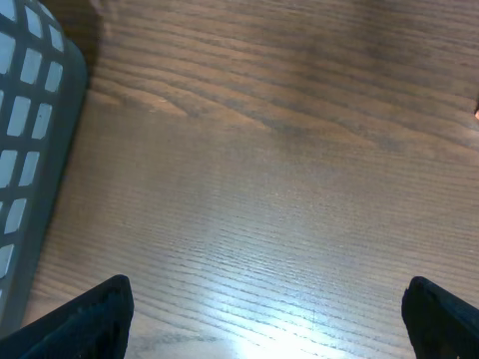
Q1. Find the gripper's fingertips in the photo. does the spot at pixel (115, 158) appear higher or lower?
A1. higher

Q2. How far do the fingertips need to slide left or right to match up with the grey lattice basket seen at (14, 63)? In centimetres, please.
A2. 15.5 left

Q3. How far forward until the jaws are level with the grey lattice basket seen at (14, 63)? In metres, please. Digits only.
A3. 0.139

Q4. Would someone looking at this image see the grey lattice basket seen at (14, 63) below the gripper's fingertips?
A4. no

